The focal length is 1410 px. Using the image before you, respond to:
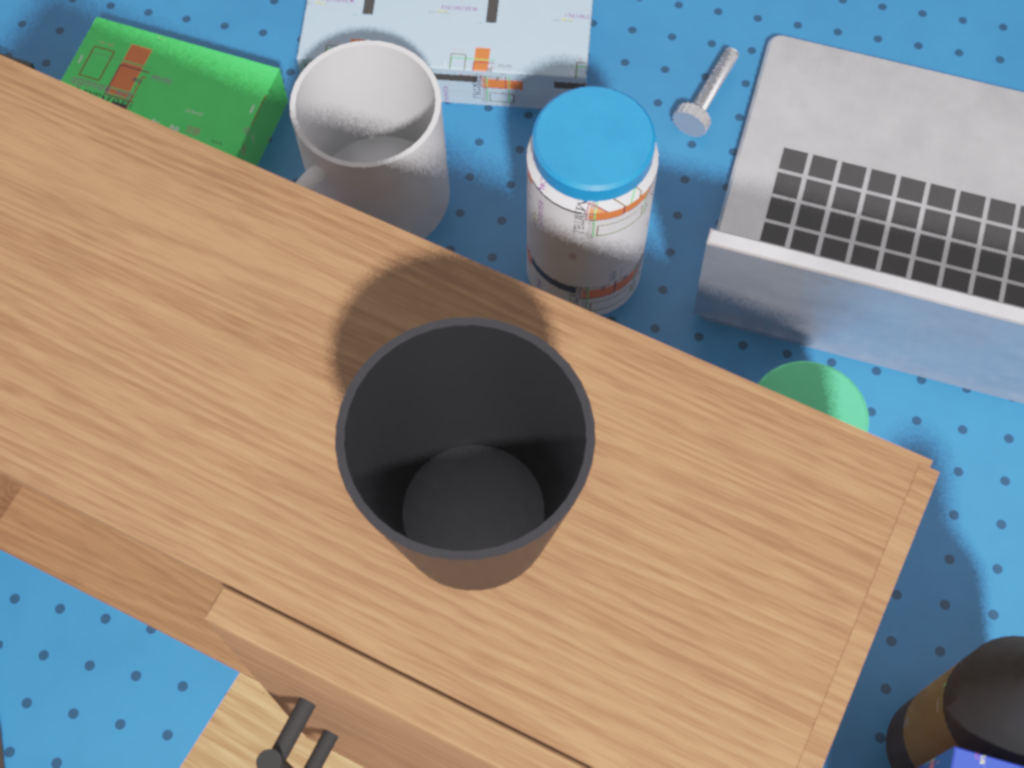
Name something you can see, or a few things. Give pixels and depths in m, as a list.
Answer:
- bolt (695, 112): 0.905 m
- jar (589, 197): 0.743 m

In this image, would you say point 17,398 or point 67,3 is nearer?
point 17,398

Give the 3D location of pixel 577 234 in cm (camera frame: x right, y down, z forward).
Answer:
(3.6, -8.2, 77.5)

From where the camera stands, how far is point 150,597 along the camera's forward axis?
798 millimetres

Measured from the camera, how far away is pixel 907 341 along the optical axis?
766 mm

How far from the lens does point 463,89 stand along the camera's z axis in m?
0.922

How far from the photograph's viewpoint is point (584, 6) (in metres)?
0.921

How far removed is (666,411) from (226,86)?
46.6cm

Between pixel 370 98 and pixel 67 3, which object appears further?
pixel 67 3

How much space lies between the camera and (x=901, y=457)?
0.547 m

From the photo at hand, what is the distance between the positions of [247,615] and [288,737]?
9.7 cm

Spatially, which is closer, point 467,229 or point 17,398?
point 17,398

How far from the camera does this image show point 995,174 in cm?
89.8

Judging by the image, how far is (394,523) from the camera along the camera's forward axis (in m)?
0.512

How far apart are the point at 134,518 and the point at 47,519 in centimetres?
30.5

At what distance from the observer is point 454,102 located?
0.937m

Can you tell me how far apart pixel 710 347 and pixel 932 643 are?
216 millimetres

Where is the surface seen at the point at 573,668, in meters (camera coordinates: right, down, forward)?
(0.022, 0.104, 0.515)
